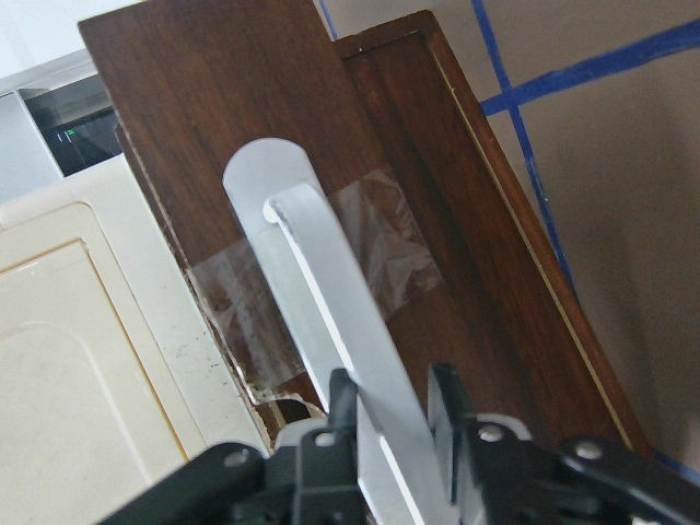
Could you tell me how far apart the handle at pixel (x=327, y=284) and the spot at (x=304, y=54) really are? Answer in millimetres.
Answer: roughly 91 mm
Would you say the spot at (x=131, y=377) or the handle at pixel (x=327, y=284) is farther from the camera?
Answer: Looks like the spot at (x=131, y=377).
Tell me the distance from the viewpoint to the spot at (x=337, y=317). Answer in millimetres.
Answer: Maybe 141 mm.
